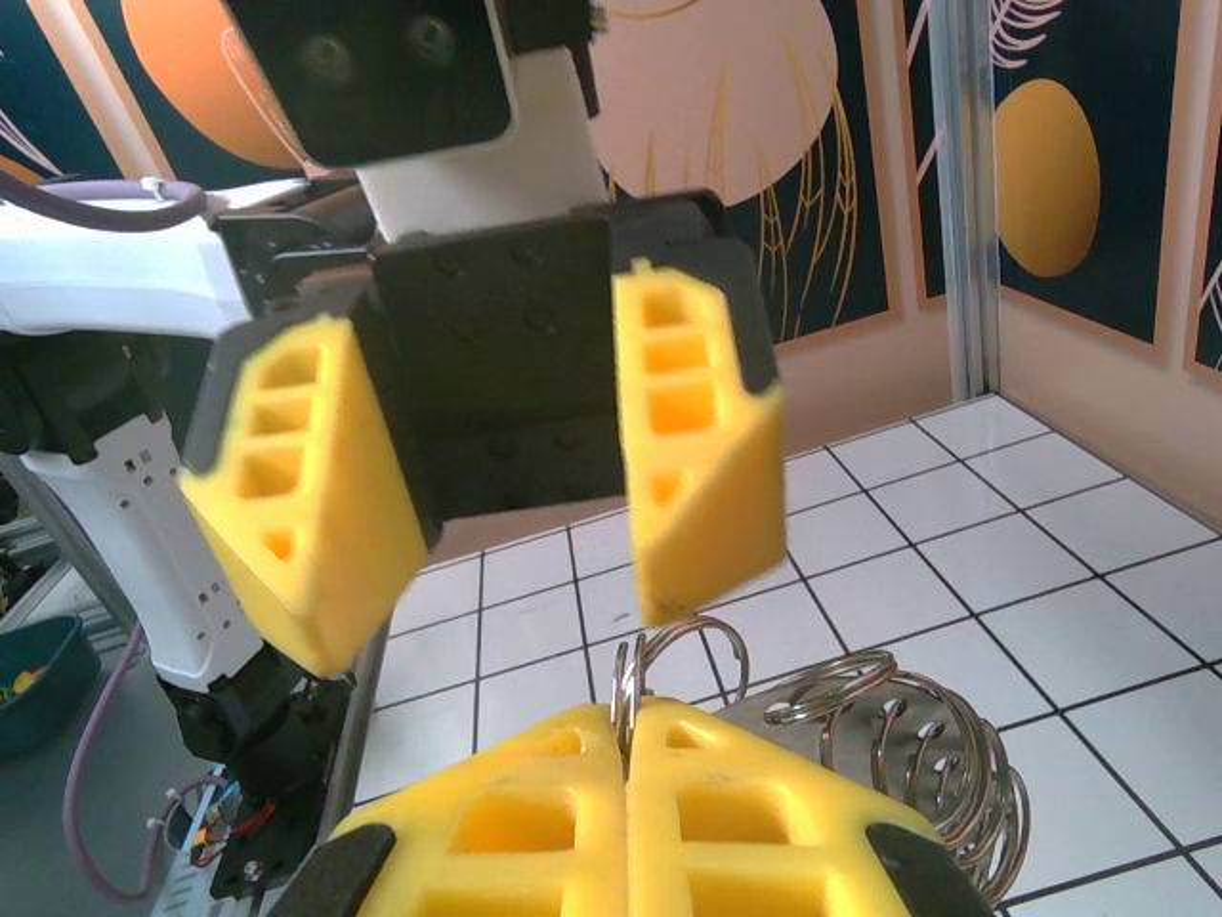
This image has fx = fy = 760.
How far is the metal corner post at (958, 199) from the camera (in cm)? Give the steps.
Actual span ≈ 5.1 cm
Opposite edges: (940, 200), (993, 199)
Apparent span = √((993 − 940)² + (200 − 199)²) = 53 px
Distance = focal length × actual span ÷ apparent span = 760 × 5.1 ÷ 53 = 73.1 cm
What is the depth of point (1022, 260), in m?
0.759
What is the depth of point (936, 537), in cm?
66.0
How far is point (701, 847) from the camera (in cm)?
6.1
